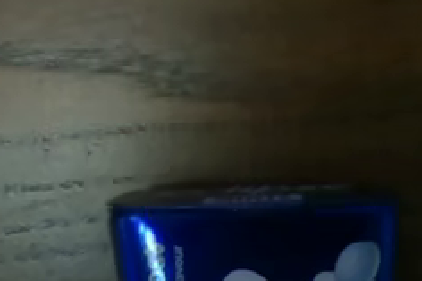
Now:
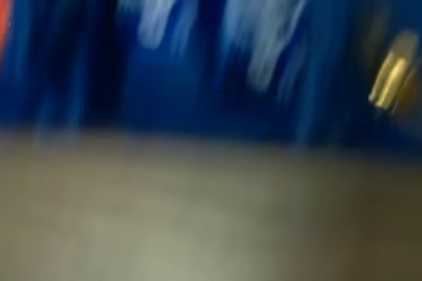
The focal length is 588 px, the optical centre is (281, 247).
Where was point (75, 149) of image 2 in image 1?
out of view
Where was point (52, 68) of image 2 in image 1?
moved
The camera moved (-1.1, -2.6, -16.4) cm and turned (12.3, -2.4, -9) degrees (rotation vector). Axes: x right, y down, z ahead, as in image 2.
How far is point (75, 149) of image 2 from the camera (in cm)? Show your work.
In image 1: out of view, so can't triangulate
Depth by eye ~ 26.6 cm
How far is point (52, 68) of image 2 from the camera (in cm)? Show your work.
In image 1: it moved, so can't triangulate
Depth by eye ~ 20.2 cm
